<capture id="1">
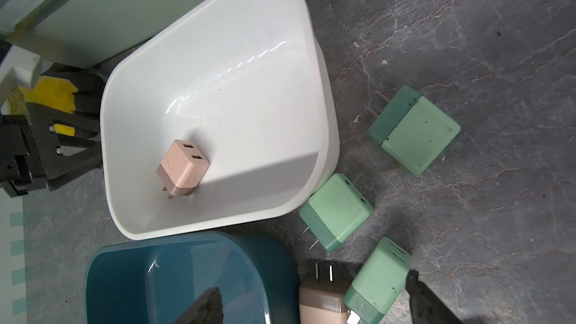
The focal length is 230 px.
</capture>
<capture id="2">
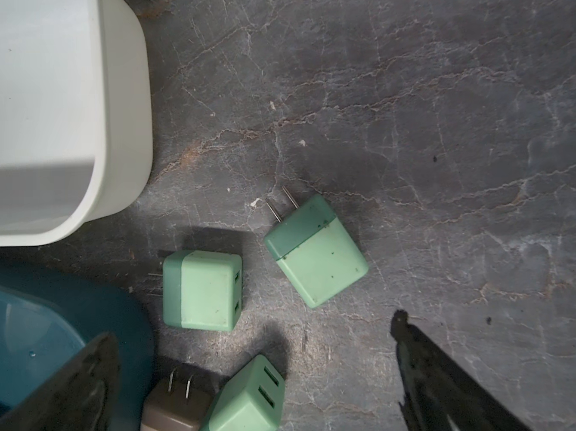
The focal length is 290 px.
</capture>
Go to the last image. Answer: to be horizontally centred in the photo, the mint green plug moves right.
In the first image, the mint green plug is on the right.
